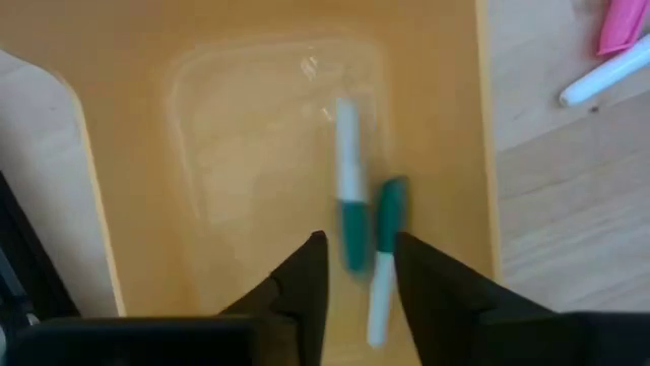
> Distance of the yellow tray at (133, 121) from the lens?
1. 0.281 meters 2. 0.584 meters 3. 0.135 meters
3.
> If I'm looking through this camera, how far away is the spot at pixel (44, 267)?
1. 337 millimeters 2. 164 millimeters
2.
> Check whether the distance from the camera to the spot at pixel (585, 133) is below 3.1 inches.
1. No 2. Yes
1.
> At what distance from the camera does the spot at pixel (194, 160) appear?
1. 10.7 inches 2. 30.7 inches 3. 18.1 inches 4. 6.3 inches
4.
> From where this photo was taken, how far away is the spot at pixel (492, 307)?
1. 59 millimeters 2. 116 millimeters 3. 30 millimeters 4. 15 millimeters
1.
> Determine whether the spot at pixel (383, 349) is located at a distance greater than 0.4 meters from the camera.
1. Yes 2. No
2.
